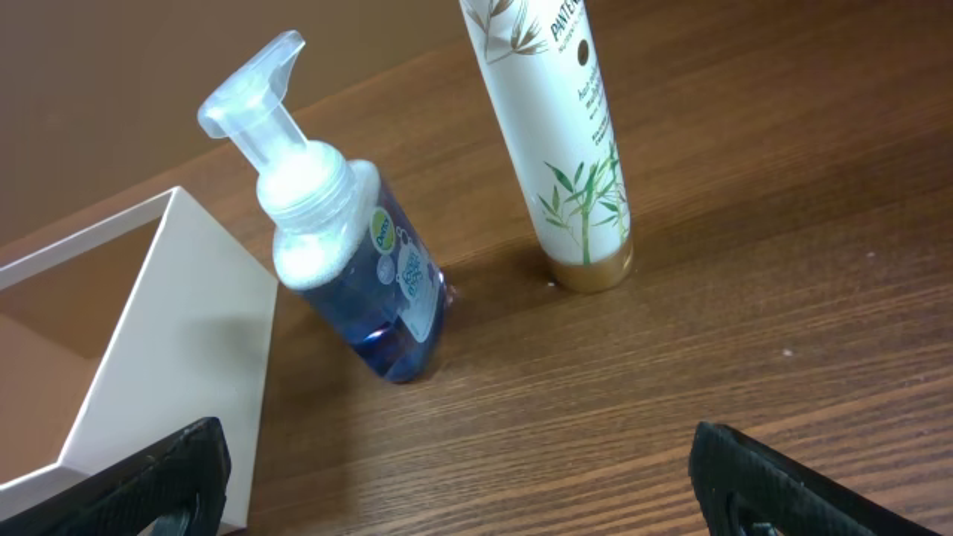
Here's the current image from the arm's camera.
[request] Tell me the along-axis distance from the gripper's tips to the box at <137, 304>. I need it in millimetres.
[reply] Still 137 mm.
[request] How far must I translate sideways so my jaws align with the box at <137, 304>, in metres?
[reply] Estimate: 0.168 m to the left.
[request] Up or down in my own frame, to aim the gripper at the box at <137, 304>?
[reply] The gripper should go down.
